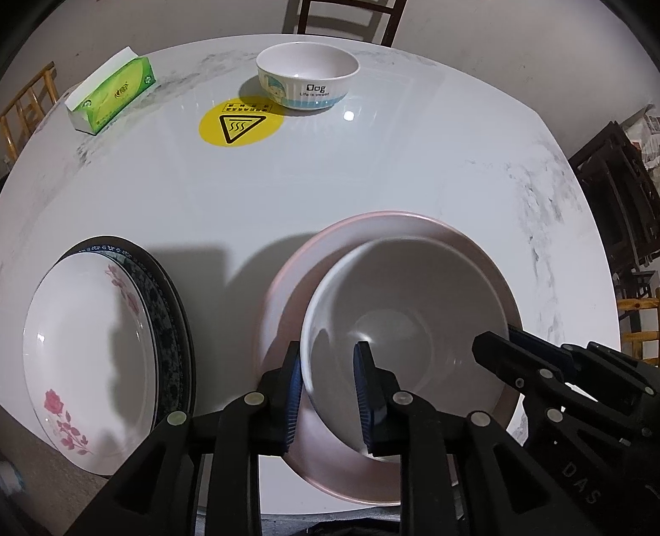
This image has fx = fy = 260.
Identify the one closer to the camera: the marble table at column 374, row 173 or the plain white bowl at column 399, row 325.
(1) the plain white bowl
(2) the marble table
1
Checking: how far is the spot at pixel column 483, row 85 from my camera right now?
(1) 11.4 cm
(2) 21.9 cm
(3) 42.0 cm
3
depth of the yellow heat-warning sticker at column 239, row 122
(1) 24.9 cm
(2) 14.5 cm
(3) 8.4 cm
1
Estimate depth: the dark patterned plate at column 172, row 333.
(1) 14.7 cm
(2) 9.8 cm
1
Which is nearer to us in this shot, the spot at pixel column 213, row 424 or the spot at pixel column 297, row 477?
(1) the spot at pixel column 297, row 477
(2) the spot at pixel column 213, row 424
2
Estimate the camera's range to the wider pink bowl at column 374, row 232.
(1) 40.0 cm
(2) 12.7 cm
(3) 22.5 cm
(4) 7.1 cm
2
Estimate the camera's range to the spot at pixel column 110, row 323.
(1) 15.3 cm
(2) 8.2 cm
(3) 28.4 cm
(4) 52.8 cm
1
